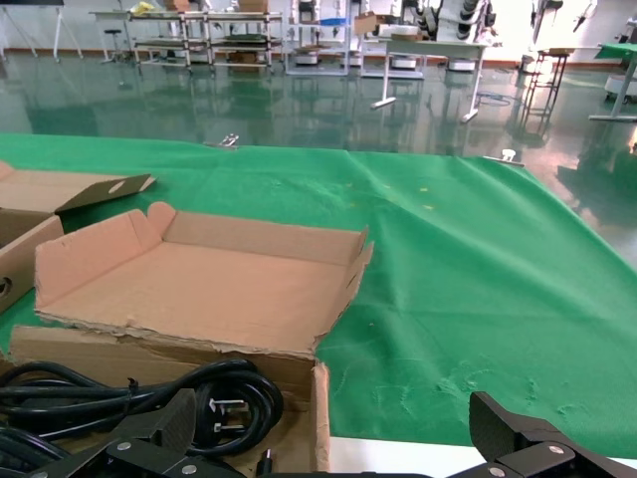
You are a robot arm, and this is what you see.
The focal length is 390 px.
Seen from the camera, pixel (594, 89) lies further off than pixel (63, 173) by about 322 centimeters.
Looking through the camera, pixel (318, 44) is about 452 centimeters away.
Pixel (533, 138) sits 271 centimeters from the camera.
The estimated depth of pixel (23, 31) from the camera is 488 centimeters.
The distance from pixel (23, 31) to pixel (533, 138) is 600 centimeters.
